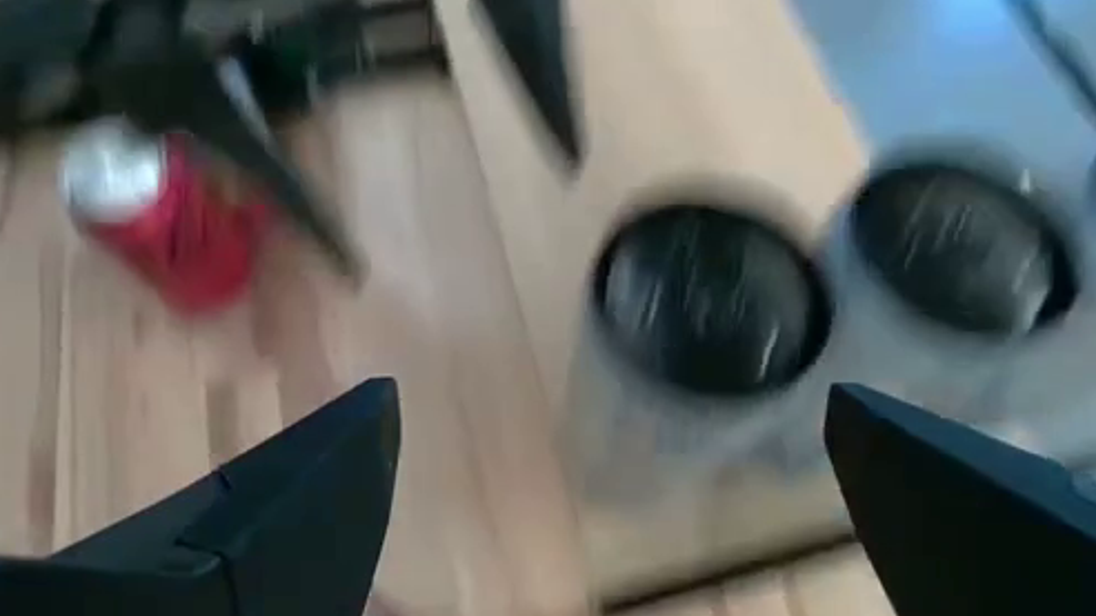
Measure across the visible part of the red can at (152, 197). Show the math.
True size: about 12.8 cm
Opposite edges: (76, 134), (249, 278)
Size in pixels = sqrt((249 - 76)^2 + (278 - 134)^2) = 225 px
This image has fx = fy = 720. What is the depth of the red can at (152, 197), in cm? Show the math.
Distance = focal length * true size / size in pixels = 720 * 12.8 / 225 = 41.0 cm
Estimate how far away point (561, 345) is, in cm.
31.7
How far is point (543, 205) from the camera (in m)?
0.348
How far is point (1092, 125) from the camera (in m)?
1.676
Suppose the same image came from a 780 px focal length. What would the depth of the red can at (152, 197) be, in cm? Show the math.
Distance = focal length * true size / size in pixels = 780 * 12.8 / 225 = 44.4 cm
